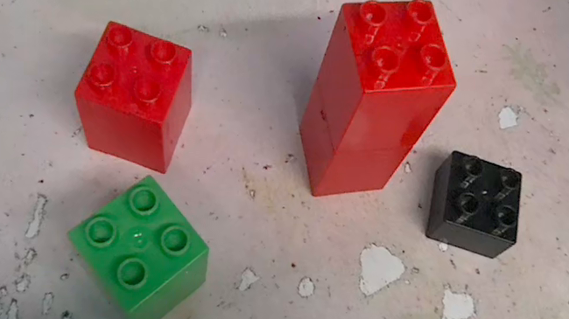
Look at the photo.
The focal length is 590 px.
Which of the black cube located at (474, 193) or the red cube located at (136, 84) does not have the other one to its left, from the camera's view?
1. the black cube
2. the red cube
2. the red cube
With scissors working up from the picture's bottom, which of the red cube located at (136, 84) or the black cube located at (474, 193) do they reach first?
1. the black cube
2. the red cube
1. the black cube
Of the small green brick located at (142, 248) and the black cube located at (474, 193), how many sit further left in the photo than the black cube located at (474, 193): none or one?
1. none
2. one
2. one
